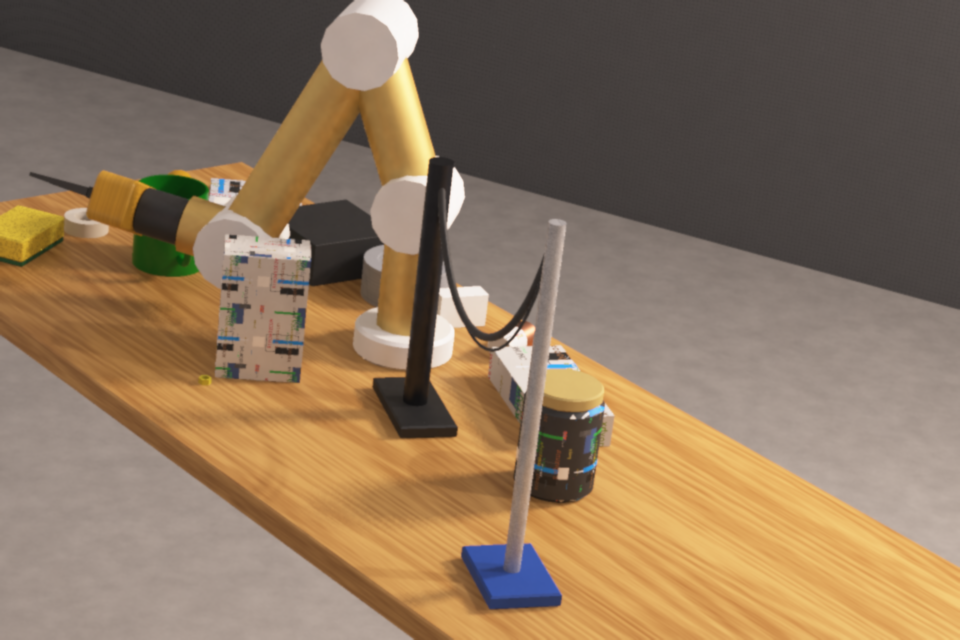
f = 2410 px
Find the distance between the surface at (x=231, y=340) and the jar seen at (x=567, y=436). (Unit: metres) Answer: 0.44 m
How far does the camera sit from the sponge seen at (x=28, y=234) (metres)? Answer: 2.97 m
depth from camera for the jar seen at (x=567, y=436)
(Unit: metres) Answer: 2.51 m
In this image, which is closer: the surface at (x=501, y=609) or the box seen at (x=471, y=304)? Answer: the surface at (x=501, y=609)
